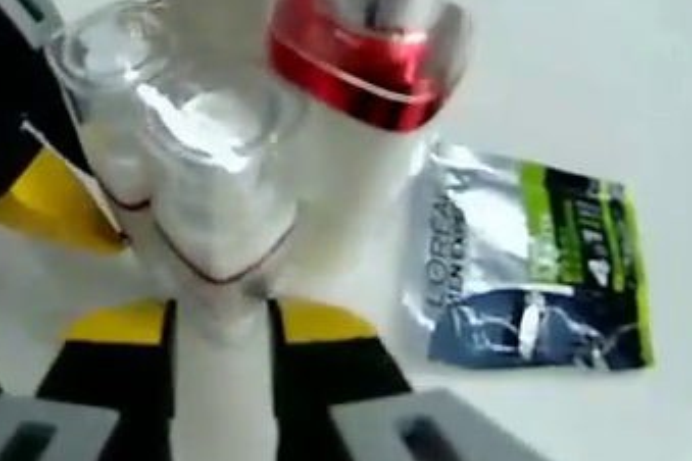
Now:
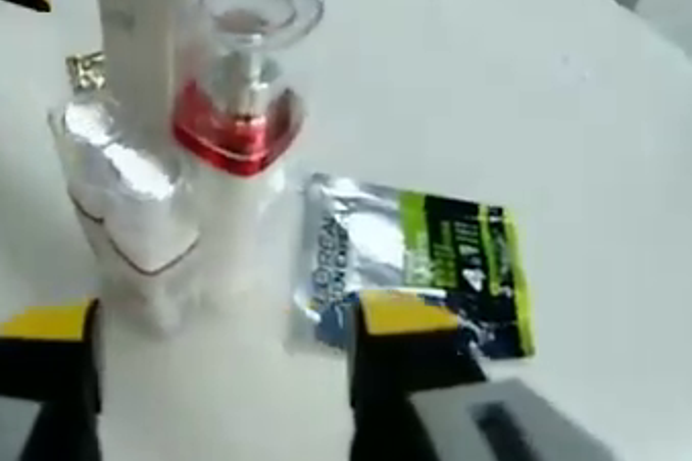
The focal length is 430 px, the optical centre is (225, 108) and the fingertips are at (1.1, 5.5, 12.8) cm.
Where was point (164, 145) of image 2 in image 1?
[254, 81]
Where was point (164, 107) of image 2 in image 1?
[259, 21]
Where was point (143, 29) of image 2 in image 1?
out of view
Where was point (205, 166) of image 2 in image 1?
[321, 111]
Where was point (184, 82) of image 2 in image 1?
out of view
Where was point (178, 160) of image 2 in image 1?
[276, 102]
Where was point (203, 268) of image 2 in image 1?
[297, 266]
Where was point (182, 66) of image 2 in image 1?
out of view
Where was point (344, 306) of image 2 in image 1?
[462, 309]
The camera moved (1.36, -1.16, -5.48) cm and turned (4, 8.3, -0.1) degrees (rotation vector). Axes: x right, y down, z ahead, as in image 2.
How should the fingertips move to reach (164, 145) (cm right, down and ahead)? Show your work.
In image 1: (254, 81)
Lens distortion: small
Corrected for the turn = (254, 81) rotated by (-4, -8.3, 0.1) degrees = (192, 111)
Parallax in y = 111 - 145 = -34 px
Pixels from centre = 111 - 108 = 3 px
Depth = (focal length * move down - pixels from centre * move ahead) / parallax = (430 * (-1.16) - 3 * (-5.48)) / (-34) = (-498.8 - (-16.44)) / (-34) = -482.36 / (-34) = 14.2 cm
Right of the camera = (x - centre x) * depth / focal length = (164 - 225) * 14.2 / 430 = -2.0 cm
Down from the camera = (y - centre y) * depth / focal length = (145 - 108) * 14.2 / 430 = 1.2 cm
From the fingertips = (right, down, depth) - fingertips = (-2.0, 1.2, 14.2) - (1.1, 5.5, 12.8) = (-3.1, -4.3, 1.4) cm
Between the fingers? no
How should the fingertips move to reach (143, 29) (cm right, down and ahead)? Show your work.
In image 1: out of view, so can't triangulate
Depth by eye ≈ 14.7 cm
Right of the camera = (x - centre x) * depth / focal length = (143 - 225) * 14.7 / 430 = -2.8 cm
Down from the camera = (y - centre y) * depth / focal length = (29 - 108) * 14.7 / 430 = -2.7 cm
From the fingertips = (right, down, depth) - fingertips = (-2.8, -2.7, 14.7) - (1.1, 5.5, 12.8) = (-3.9, -8.2, 1.9) cm
Between the fingers? no
